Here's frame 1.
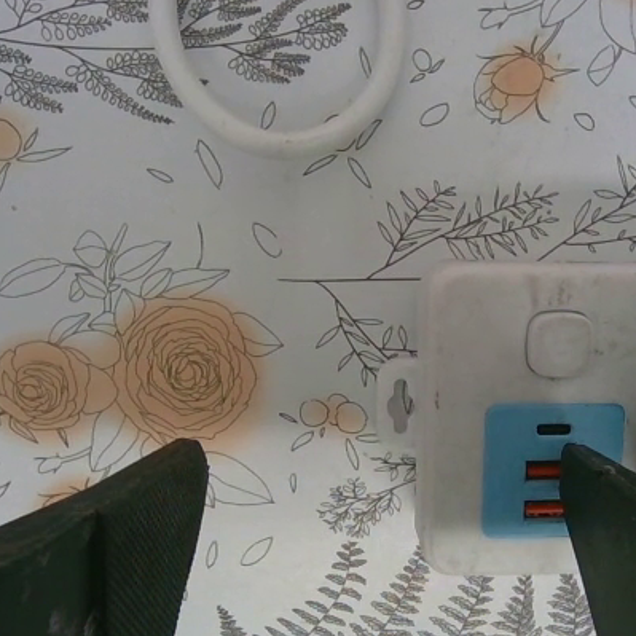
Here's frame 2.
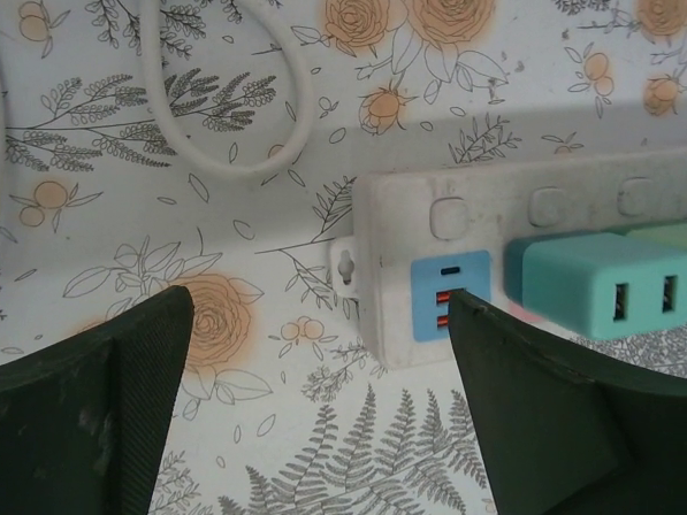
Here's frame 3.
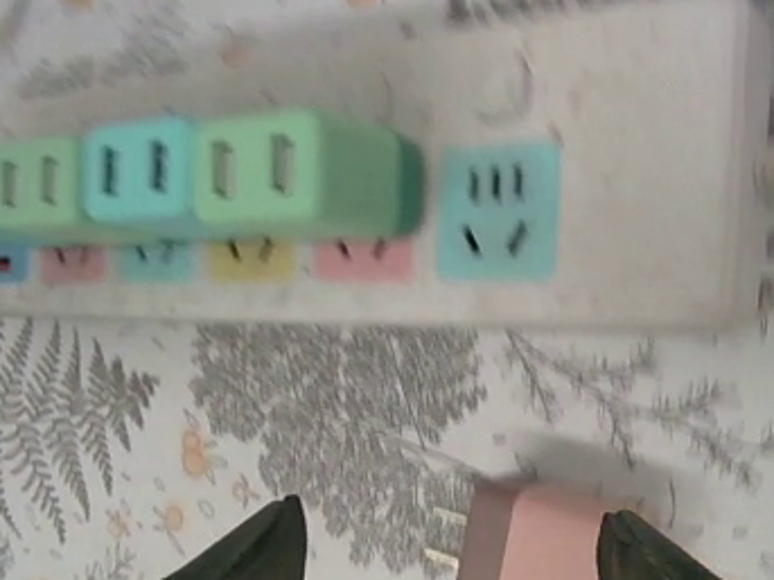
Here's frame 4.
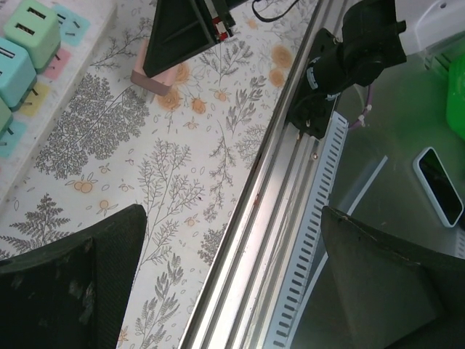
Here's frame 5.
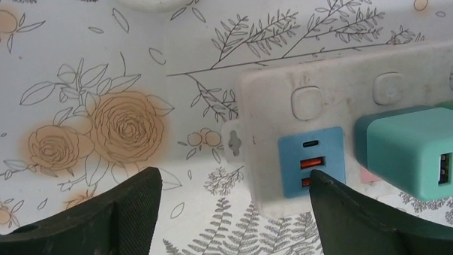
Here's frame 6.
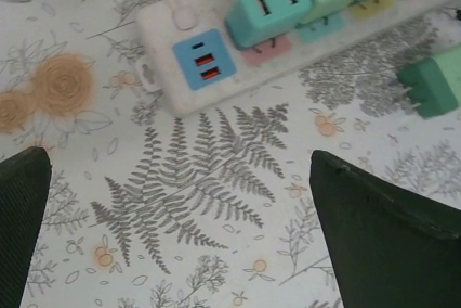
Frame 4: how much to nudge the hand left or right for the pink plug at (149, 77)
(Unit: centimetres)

left 9

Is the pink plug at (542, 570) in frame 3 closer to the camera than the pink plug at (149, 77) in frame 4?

yep

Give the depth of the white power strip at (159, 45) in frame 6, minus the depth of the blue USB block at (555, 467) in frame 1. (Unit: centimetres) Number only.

13

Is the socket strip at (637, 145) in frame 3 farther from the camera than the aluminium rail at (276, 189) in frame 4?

nope

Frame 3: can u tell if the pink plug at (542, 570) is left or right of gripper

right

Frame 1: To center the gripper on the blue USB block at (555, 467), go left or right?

right

